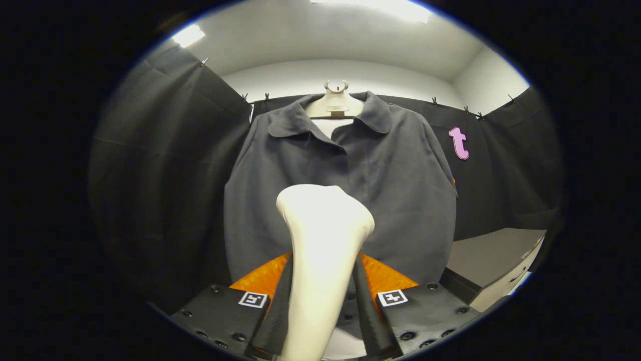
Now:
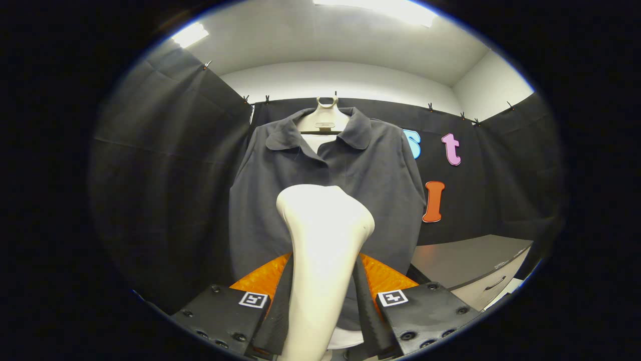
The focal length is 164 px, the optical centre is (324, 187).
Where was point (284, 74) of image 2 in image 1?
[283, 73]
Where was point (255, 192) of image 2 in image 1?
[256, 187]
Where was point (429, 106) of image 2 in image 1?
[434, 100]
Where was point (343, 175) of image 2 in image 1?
[364, 163]
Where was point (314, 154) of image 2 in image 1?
[329, 139]
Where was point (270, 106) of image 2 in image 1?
[270, 104]
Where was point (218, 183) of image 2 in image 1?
[217, 185]
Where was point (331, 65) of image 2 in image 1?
[330, 63]
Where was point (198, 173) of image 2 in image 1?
[195, 173]
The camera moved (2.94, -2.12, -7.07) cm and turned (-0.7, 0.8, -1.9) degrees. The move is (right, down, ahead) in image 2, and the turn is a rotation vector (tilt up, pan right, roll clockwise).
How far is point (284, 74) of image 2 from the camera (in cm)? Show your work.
In image 1: (283, 73)
Lens distortion: too large to triangulate
Depth by eye ≈ 169.2 cm
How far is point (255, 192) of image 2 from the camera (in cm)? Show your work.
In image 1: (256, 187)
Lens distortion: small
Without the rotation = (256, 187) rotated by (0.7, -0.8, 1.9) degrees = (253, 183)
Parallax in y = 183 - 192 = -9 px, too small to triangulate
Depth by eye ≈ 36.1 cm
